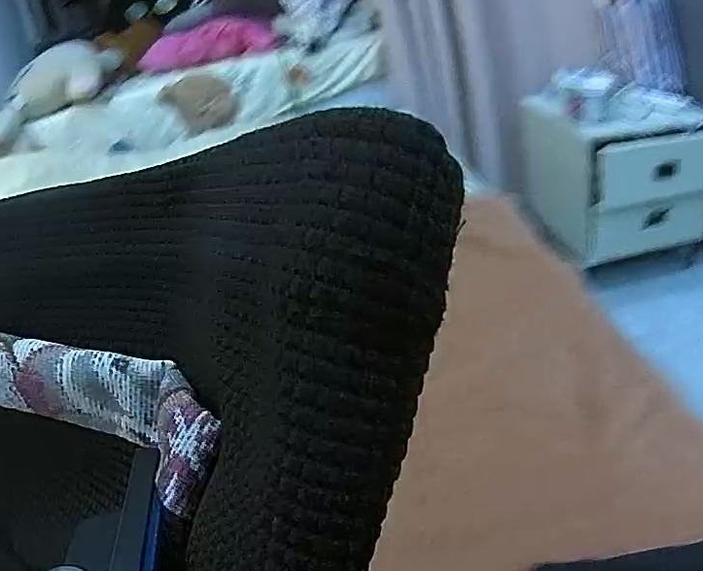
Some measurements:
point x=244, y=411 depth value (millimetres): 81
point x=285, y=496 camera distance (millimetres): 72
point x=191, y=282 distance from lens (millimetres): 95
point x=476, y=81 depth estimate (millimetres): 1520
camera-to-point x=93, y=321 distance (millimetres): 110
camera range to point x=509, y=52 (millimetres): 1500
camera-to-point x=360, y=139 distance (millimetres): 73
